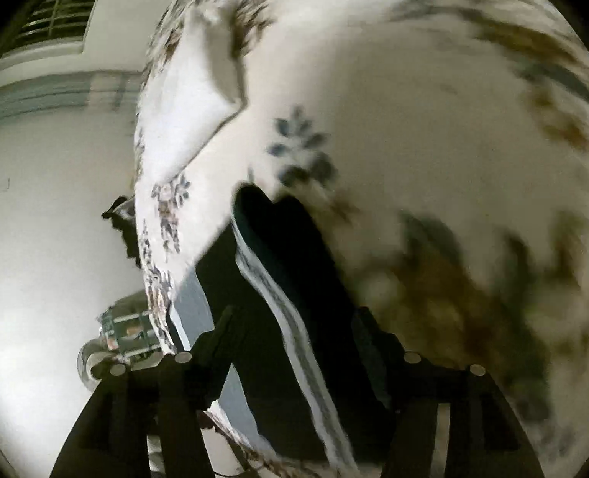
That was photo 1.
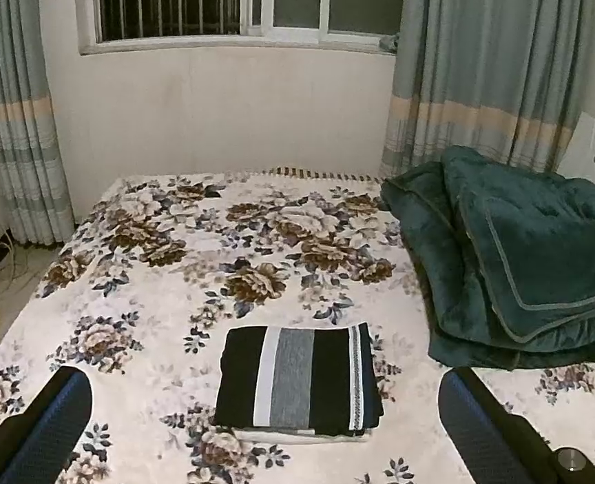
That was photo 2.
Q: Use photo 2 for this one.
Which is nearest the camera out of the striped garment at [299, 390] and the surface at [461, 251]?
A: striped garment at [299, 390]
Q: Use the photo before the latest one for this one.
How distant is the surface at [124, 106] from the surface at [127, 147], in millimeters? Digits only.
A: 375
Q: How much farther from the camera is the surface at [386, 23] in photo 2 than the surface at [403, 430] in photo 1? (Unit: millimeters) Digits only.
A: 1546
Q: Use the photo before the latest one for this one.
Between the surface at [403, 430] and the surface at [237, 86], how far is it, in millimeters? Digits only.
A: 283
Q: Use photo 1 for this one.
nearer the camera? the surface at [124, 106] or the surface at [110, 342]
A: surface at [110, 342]
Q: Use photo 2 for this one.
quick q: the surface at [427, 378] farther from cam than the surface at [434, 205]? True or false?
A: false
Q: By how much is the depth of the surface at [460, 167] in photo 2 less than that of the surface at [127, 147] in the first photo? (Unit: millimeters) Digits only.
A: 331
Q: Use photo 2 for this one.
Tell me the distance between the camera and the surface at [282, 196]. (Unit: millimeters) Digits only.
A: 1461
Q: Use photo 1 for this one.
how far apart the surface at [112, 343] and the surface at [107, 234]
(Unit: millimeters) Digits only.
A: 826
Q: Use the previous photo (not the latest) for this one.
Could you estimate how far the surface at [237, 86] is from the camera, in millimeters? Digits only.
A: 206
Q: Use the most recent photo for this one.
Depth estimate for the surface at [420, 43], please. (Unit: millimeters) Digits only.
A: 1449
